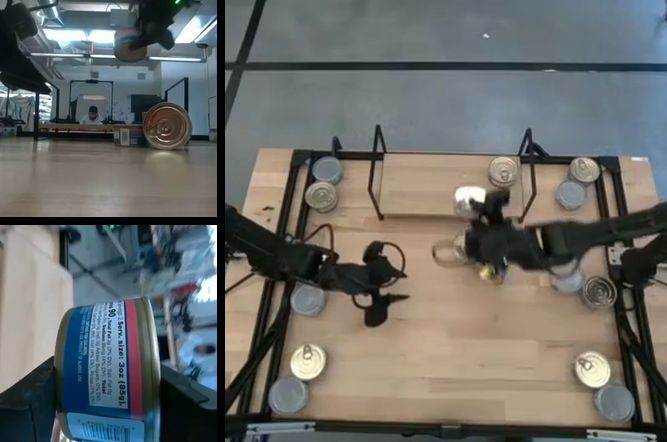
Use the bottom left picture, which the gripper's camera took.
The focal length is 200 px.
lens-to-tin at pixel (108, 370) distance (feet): 0.3
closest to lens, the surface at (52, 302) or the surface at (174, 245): surface at (52, 302)
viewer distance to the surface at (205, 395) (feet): 0.2
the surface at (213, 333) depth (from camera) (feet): 12.0
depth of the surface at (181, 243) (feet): 11.8
